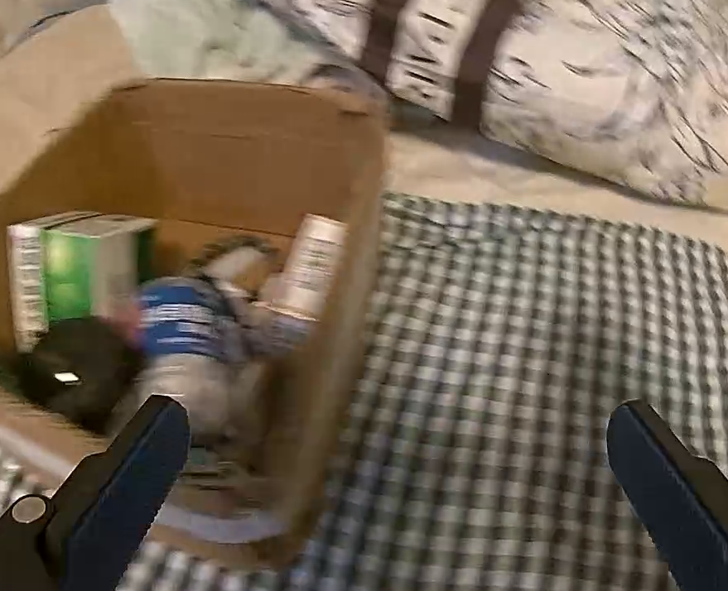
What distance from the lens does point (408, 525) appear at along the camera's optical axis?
28.5 cm

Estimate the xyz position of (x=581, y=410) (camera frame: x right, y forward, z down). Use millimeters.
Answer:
(149, 325, 82)

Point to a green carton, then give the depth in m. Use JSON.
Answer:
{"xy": [82, 270], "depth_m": 0.270}

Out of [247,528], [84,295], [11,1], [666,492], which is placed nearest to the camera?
[666,492]

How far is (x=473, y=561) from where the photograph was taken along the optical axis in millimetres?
265

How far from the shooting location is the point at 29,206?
0.941 ft

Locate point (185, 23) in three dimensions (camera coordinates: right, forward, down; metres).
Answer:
(-0.210, 0.499, -0.305)

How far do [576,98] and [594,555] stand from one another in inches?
14.74

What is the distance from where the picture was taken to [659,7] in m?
0.394

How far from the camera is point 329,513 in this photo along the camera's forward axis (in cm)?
29.4

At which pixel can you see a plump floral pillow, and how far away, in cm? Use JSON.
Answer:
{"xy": [707, 79], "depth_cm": 39.0}

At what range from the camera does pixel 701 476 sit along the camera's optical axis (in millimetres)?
73

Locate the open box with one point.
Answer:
(335, 220)

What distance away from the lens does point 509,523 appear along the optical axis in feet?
0.907

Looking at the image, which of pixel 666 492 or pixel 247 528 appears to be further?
pixel 247 528

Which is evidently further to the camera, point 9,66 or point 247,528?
point 9,66

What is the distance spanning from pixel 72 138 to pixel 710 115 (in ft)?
1.838

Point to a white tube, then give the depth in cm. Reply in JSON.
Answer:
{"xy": [314, 266], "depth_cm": 27.3}

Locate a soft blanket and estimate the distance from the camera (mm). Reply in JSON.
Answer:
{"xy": [542, 394], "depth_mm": 337}

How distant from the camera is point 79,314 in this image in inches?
10.87

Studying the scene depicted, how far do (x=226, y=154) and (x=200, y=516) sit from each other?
0.970 ft

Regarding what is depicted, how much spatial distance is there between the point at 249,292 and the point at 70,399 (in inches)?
7.50
